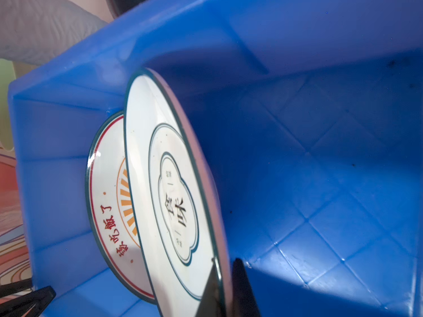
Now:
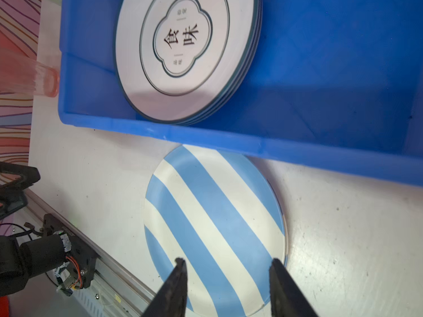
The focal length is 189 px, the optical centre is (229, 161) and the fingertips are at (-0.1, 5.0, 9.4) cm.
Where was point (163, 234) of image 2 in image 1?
out of view
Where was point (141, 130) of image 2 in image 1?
out of view
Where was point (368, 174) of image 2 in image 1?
out of view
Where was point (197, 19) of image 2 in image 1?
[181, 192]
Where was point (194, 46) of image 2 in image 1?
[186, 229]
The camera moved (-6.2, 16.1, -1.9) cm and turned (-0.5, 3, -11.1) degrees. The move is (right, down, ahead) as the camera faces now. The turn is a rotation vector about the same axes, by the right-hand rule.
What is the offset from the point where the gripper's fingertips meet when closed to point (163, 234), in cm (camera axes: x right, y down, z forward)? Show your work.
Same point in image 1: out of view, so can't triangulate
Depth ≈ 27.0 cm
Right of the camera ≈ -9.3 cm
Down from the camera ≈ 9.7 cm
Offset = (right, down, depth) - fingertips = (-9.3, 9.7, 27.0) - (-0.1, 5.0, 9.4) = (-9.2, 4.7, 17.6) cm
Between the fingers? no
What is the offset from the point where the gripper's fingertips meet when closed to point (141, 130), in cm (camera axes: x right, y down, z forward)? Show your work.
Same point in image 1: out of view, so can't triangulate
Depth ≈ 15.6 cm
Right of the camera ≈ -7.2 cm
Down from the camera ≈ -2.4 cm
Offset = (right, down, depth) - fingertips = (-7.2, -2.4, 15.6) - (-0.1, 5.0, 9.4) = (-7.1, -7.4, 6.2) cm
Between the fingers? no
